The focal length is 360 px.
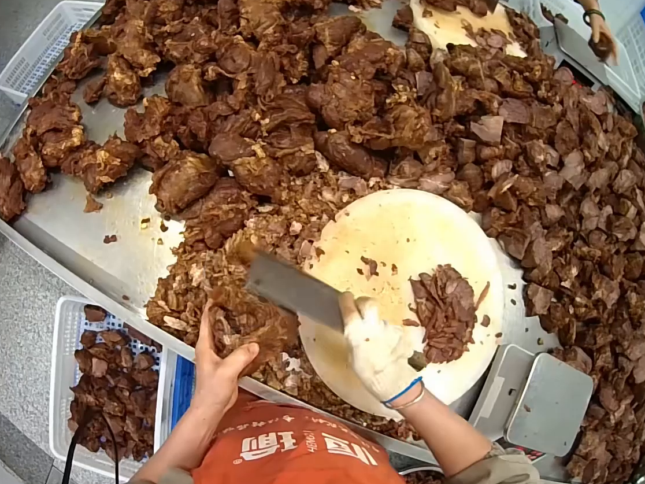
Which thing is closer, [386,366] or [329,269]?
[386,366]

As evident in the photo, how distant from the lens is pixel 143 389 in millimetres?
1017

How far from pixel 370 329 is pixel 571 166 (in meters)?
0.581

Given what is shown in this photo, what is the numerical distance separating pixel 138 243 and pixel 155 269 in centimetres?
6.2

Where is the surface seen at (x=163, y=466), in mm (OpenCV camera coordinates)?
(-179, 277, 339)

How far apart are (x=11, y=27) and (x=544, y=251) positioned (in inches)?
129.45

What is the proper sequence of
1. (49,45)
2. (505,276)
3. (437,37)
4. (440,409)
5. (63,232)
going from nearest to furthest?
(440,409)
(63,232)
(505,276)
(437,37)
(49,45)

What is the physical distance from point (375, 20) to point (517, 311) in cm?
82.1

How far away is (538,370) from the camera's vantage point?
536 mm

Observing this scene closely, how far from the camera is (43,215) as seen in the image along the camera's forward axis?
600 mm

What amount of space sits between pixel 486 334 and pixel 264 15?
813 millimetres

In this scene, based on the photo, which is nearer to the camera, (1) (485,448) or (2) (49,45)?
(1) (485,448)

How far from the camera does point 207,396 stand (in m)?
0.364

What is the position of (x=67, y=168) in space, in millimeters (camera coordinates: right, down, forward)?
(-518, -153, 587)

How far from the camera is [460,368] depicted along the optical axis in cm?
64.2

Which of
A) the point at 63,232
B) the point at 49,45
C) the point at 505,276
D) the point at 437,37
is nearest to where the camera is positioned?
the point at 63,232

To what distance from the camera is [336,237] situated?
0.660m

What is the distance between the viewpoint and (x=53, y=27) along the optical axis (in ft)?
3.990

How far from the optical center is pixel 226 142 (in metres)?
0.567

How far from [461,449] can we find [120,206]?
71.4cm

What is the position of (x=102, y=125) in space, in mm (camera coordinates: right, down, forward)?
(-491, -268, 669)

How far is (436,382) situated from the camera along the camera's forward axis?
63.4 centimetres

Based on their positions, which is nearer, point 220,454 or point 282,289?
point 220,454
